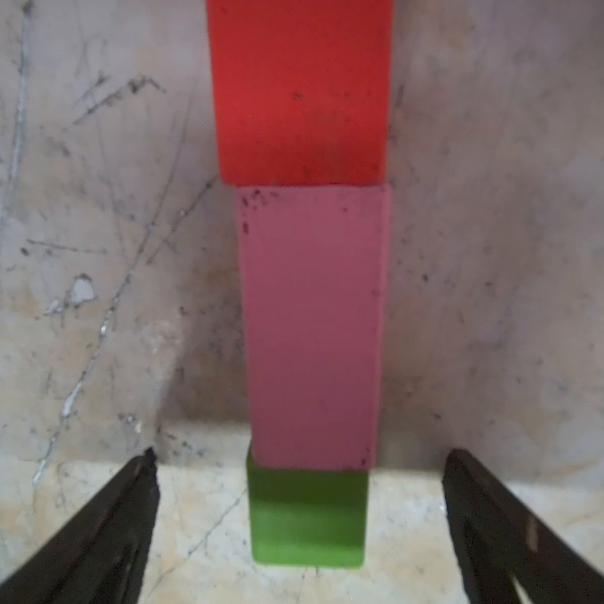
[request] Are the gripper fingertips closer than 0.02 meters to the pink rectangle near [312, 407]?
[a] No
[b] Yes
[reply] a
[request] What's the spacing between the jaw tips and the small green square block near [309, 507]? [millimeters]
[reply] 7 millimeters.
